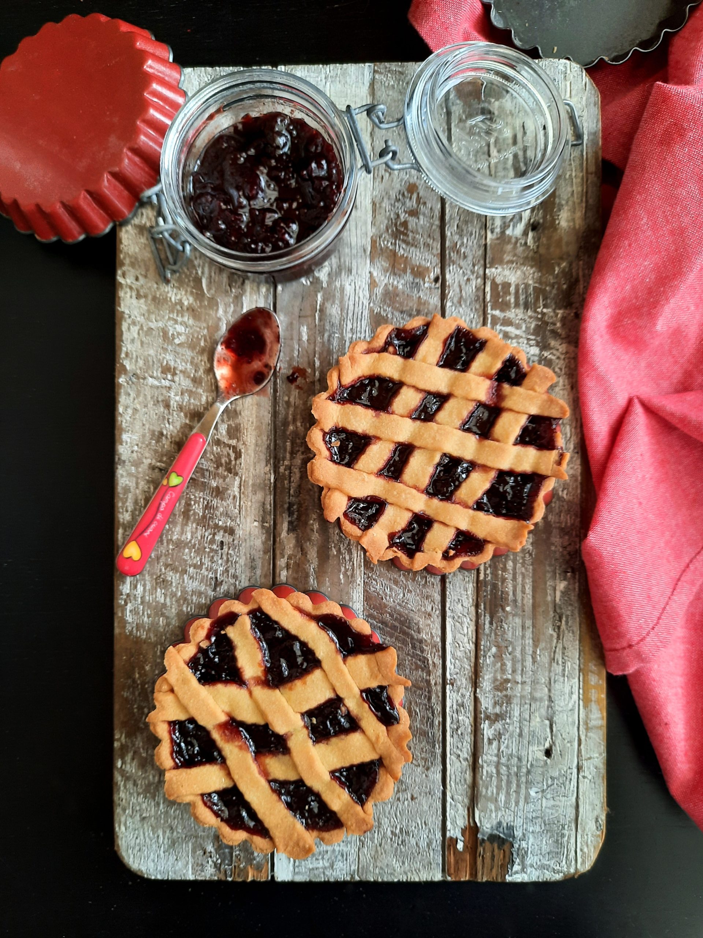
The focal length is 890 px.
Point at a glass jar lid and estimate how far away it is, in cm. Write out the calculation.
Location: (486, 126)
Endpoints: (438, 52), (535, 203)
Size in the image = √((535 - 438)² + (203 - 52)²) = 179 px
Physical size ≈ 8.4 cm
Distance from the camera = focal length · physical size / size in the image = 890 · 8.4 / 179 = 41.8 cm
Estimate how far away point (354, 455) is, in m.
0.410
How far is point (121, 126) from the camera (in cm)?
40.5
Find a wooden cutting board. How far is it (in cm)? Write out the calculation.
Location: (278, 527)
Endpoints: (339, 66), (401, 876)
Size in the image = √((401 - 339)² + (876 - 66)²) = 812 px
Physical size ≈ 39.6 cm
Distance from the camera = focal length · physical size / size in the image = 890 · 39.6 / 812 = 43.4 cm
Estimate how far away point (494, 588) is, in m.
0.431
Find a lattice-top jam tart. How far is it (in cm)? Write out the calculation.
Location: (281, 721)
Endpoints: (218, 609), (347, 832)
Size in the image = √((347 - 218)² + (832 - 609)²) = 258 px
Physical size ≈ 11.6 cm
Distance from the camera = focal length · physical size / size in the image = 890 · 11.6 / 258 = 40.0 cm
